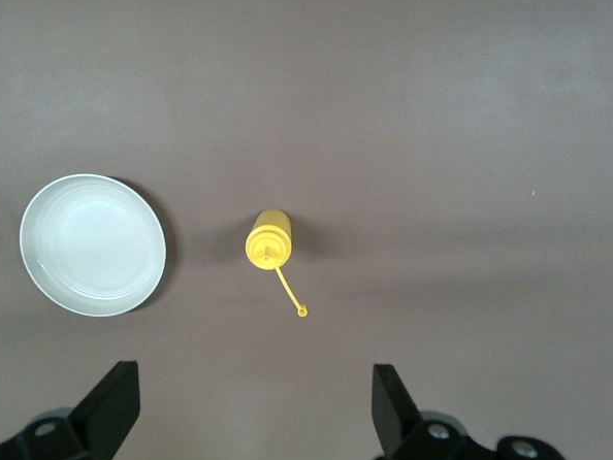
on the wrist cam picture how far up or down is the yellow mustard bottle located at (268, 241) from where the fingers aim
[inches]

Up by 0.7in.

